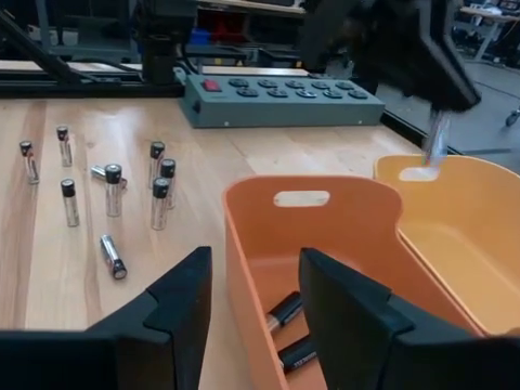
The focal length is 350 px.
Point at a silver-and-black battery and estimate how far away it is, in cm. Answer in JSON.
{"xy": [66, 183], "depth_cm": 28.7}
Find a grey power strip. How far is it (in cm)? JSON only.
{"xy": [225, 101], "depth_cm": 48.9}
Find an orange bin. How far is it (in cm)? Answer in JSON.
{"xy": [346, 226], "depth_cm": 29.0}
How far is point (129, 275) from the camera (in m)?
0.269
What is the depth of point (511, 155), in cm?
266.4
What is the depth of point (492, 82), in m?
4.299
